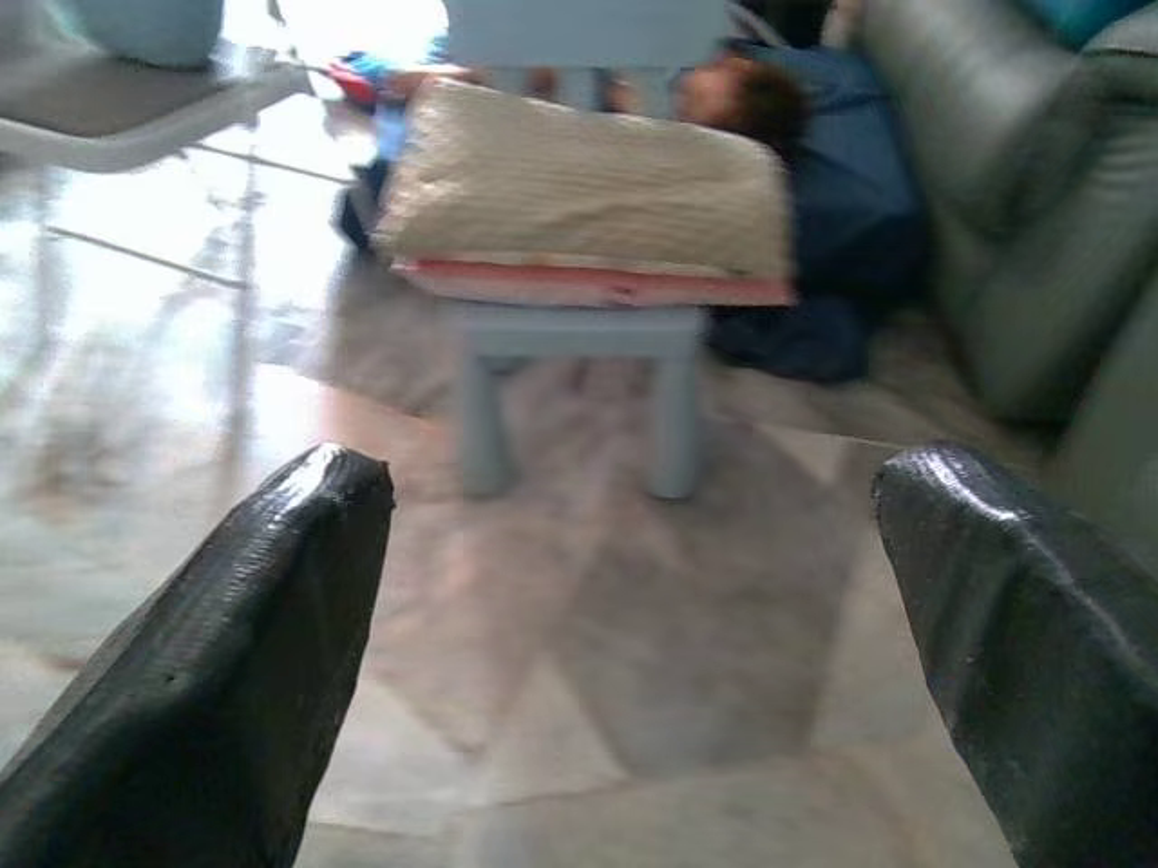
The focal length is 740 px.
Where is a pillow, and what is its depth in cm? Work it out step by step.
Position in the image: (512, 181)
Edges: (396, 166), (786, 214)
Span in pixels = √((786 − 396)² + (214 − 166)²) = 393 px
True span ≈ 41.8 cm
Distance = focal length × true span / span in pixels = 740 × 41.8 / 393 = 78.7 cm
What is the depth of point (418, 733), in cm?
76.9
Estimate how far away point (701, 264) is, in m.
0.751
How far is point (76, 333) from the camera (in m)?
1.194
